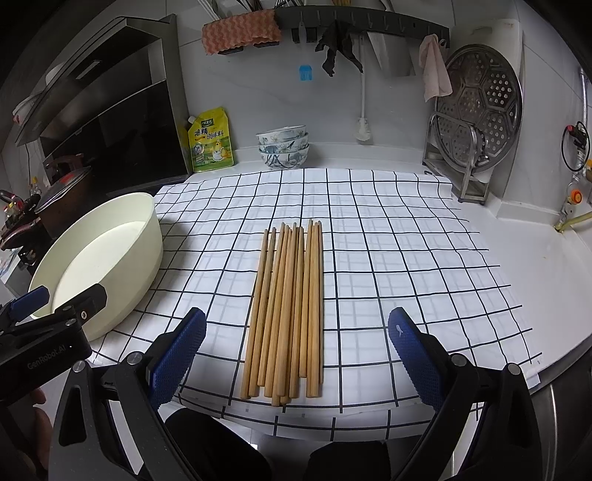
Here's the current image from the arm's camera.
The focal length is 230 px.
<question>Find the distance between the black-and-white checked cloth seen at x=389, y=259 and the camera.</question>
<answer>Maybe 11.0 inches.</answer>
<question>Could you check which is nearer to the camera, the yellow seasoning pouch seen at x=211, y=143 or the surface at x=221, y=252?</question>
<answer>Looks like the surface at x=221, y=252.</answer>
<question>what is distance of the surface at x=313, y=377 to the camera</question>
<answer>Approximately 6.7 inches.</answer>
